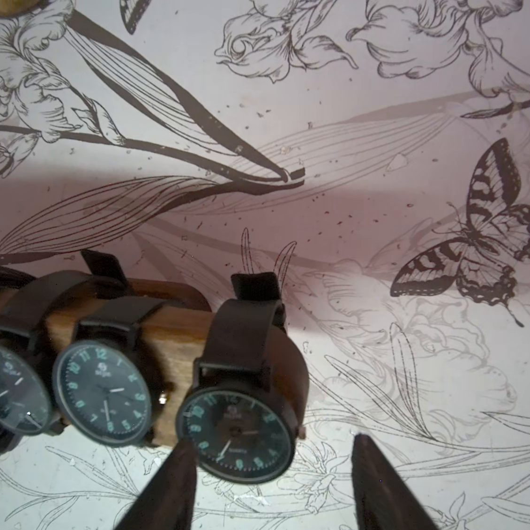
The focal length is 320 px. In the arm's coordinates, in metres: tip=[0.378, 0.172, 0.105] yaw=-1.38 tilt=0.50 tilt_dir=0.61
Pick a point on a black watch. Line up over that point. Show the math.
Black watch: pixel (236, 416)
Going straight down, the gripper lands at: (279, 447)
Error right in the image ≈ -0.014 m
Error up in the image ≈ 0.009 m
Image right, in the arm's axes = (cos(yaw), sin(yaw)) = (cos(-1.38), sin(-1.38)) = (0.190, -0.982)
Image up, in the arm's axes = (-sin(yaw), cos(yaw)) = (0.982, 0.190)
Move = error right × image right + error up × image up = -0.014 × (0.190, -0.982) + 0.009 × (0.982, 0.190) = (0.006, 0.015) m
Target = tip + move = (0.378, 0.172) + (0.006, 0.015) = (0.384, 0.187) m
Length of the move = √(0.006² + 0.015²) = 0.016 m
Lined up to begin with (within 0.02 m)? 0.016 < 0.02, so yes
